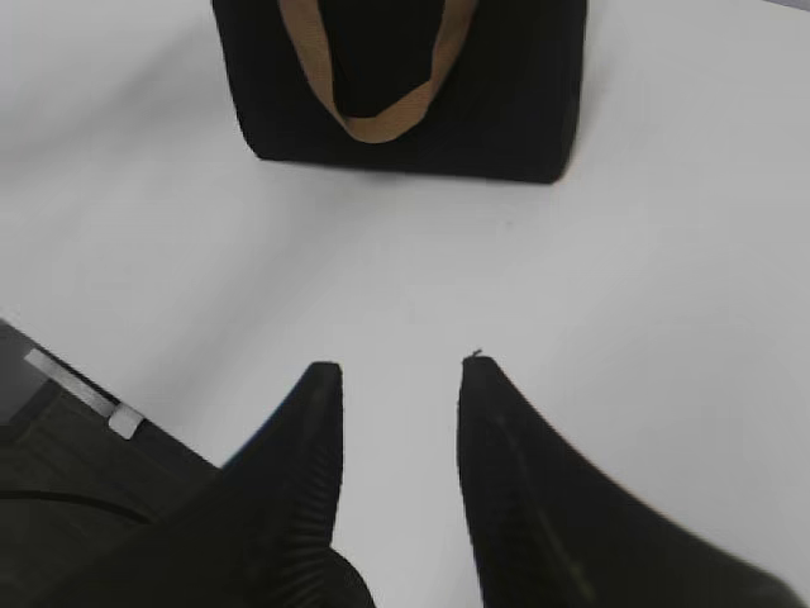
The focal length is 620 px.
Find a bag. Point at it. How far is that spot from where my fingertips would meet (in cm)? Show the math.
Where the fingertips would meet: pixel (401, 411), depth ≈ 12.1 cm
Bag: pixel (506, 90), depth ≈ 40.4 cm
Ahead = object depth − fingertip depth = 40.4 − 12.1 = 28.3 cm
Right of the fingertips ≈ 6.5 cm
Down from the fingertips ≈ -14.9 cm
Distance = √(ahead² + right² + down²) = √(28.3² + 6.5² + (-14.9)²) = 32.6 cm
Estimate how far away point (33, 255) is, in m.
0.477
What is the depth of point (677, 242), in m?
0.415
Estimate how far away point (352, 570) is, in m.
0.331
